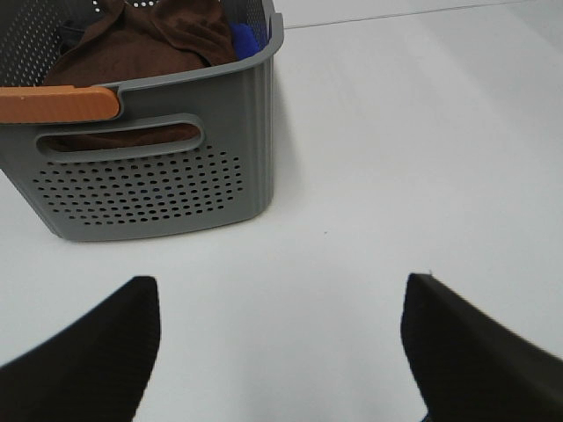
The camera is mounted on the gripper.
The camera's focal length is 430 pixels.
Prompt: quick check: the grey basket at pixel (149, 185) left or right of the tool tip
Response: From what I can see, left.

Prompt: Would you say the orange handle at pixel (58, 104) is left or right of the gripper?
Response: left

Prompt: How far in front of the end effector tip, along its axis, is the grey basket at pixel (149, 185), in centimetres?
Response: Around 25 cm forward.

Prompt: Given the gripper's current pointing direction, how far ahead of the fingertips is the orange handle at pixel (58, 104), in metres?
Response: 0.19 m.

